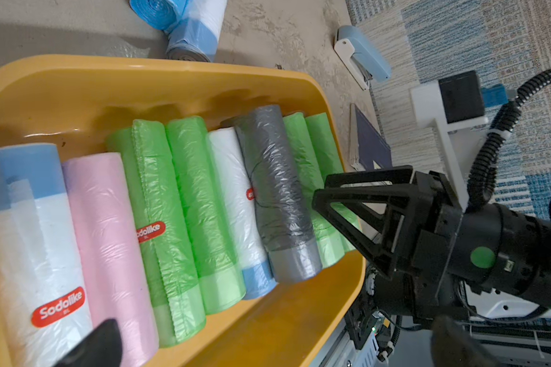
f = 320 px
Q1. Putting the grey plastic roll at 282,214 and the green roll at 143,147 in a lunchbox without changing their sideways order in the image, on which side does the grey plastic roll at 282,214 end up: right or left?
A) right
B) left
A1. A

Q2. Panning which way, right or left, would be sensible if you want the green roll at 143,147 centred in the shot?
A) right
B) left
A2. B

